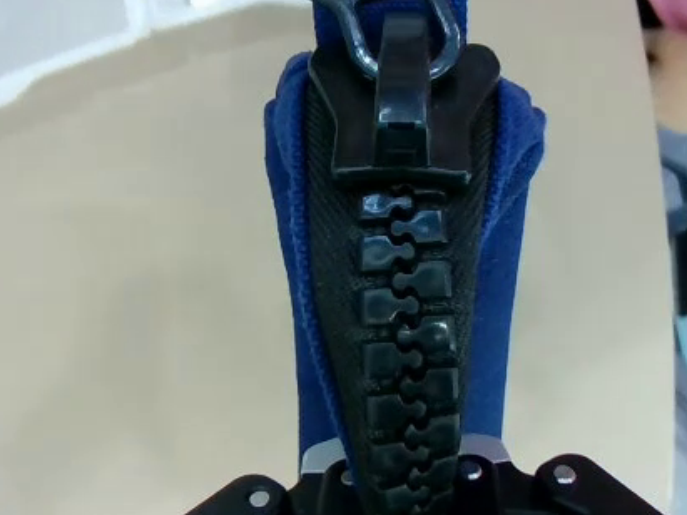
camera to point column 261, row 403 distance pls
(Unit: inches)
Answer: ~15.4 inches
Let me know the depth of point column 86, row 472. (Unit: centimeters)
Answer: ~39.8 centimeters
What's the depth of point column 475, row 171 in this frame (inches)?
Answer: ~3.9 inches
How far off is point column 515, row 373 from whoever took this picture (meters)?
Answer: ~0.402 meters
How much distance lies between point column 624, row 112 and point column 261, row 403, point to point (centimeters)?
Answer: ~30.4 centimeters
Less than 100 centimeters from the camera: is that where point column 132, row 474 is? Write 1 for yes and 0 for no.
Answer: 1
